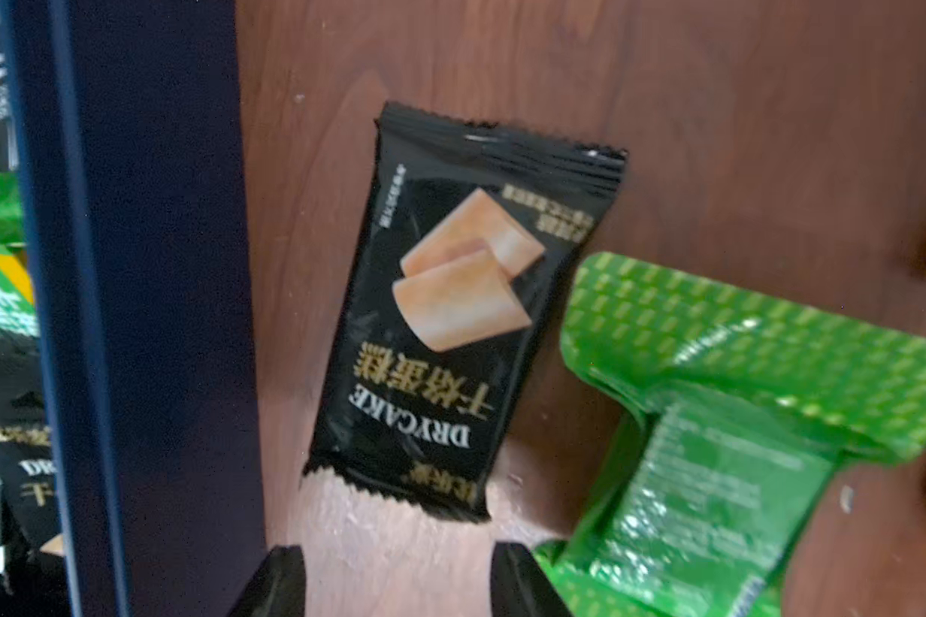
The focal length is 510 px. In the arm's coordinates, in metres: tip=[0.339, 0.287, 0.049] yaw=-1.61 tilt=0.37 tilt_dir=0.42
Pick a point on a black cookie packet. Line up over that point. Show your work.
Black cookie packet: at (488, 205)
Going straight down, the gripper lands at: (425, 521)
Gap right in the image ≈ 0.012 m
Gap up in the image ≈ 0.067 m
Image right, in the arm's axes = (cos(yaw), sin(yaw)) = (cos(-1.61), sin(-1.61)) = (-0.039, -0.999)
Image up, in the arm's axes = (-sin(yaw), cos(yaw)) = (0.999, -0.039)
Move = gap right × image right + gap up × image up = 0.012 × (-0.039, -0.999) + 0.067 × (0.999, -0.039) = (0.066, -0.015) m
Goal = tip + move = (0.339, 0.287) + (0.066, -0.015) = (0.405, 0.272) m
Length of the move = √(0.066² + (-0.015)²) = 0.068 m
Lined up before the move (within 0.02 m)? 0.068 ≥ 0.02, so no
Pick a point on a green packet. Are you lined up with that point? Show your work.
Green packet: at (764, 389)
Going straight down, the gripper lands at: (425, 521)
Gap right in the image ≈ 0.068 m
Gap up in the image ≈ 0.033 m
Image right, in the arm's axes = (cos(yaw), sin(yaw)) = (cos(-1.61), sin(-1.61)) = (-0.039, -0.999)
Image up, in the arm's axes = (-sin(yaw), cos(yaw)) = (0.999, -0.039)
Move = gap right × image right + gap up × image up = 0.068 × (-0.039, -0.999) + 0.033 × (0.999, -0.039) = (0.030, -0.069) m
Goal = tip + move = (0.339, 0.287) + (0.030, -0.069) = (0.369, 0.218) m
Length of the move = √(0.030² + (-0.069)²) = 0.075 m
Lined up (within 0.02 m)? 0.075 ≥ 0.02, so no
